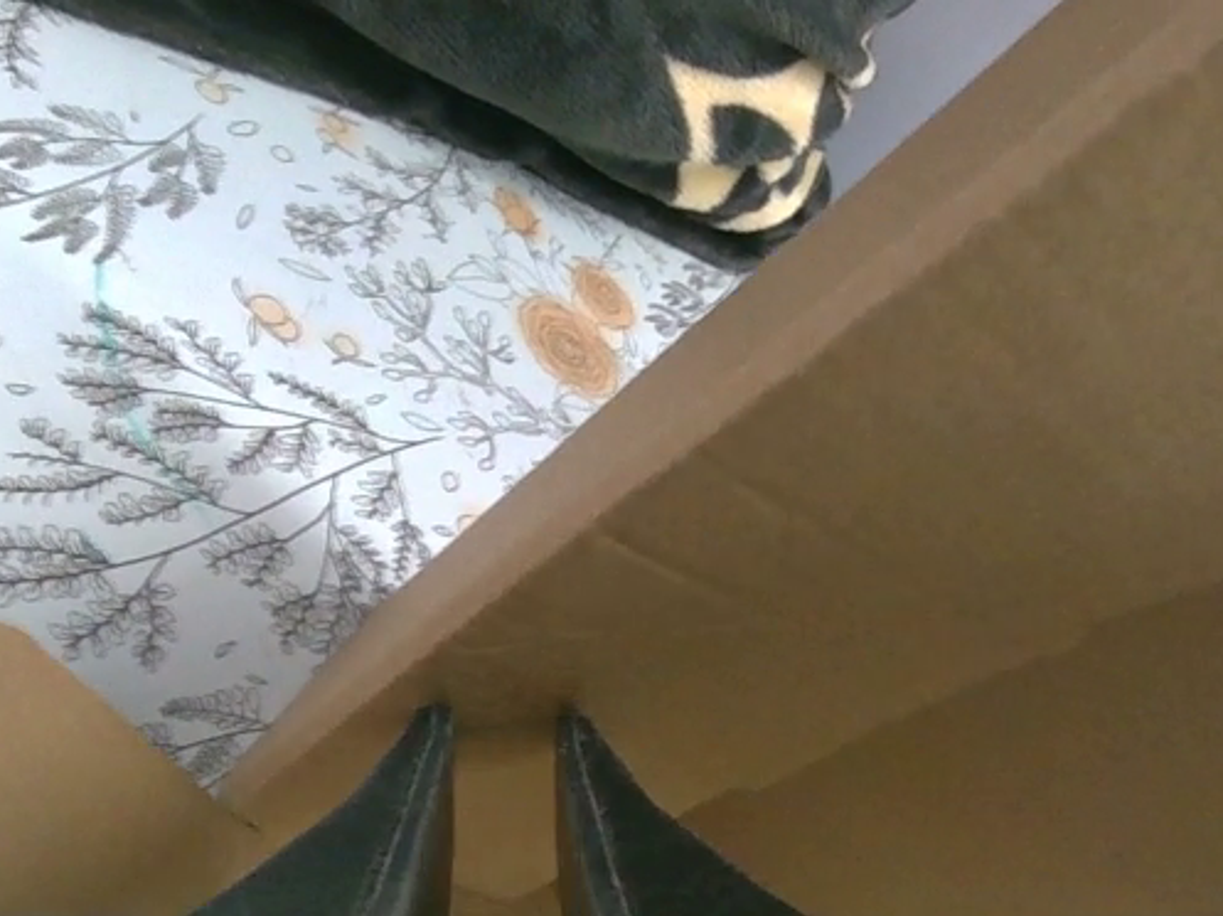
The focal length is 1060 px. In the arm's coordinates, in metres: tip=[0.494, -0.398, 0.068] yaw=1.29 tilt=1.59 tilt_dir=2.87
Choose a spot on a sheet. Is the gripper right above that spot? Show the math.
Sheet: pixel (3, 326)
Spot straight below the gripper: (511, 735)
Error right in the picture ~ -0.082 m
Error up in the picture ~ 0.083 m
Picture right, in the arm's axes = (cos(yaw), sin(yaw)) = (cos(1.29), sin(1.29)) = (0.277, 0.961)
Picture up, in the arm's axes = (-sin(yaw), cos(yaw)) = (-0.961, 0.277)
Move = error right * picture right + error up * picture up = -0.082 * (0.277, 0.961) + 0.083 * (-0.961, 0.277) = (-0.102, -0.056) m
New position = tip + move = (0.494, -0.398) + (-0.102, -0.056) = (0.392, -0.454) m
Distance to move = sqrt((-0.102)**2 + (-0.056)**2) = 0.116 m
Lined up (within 0.02 m)? 0.116 >= 0.02, so no
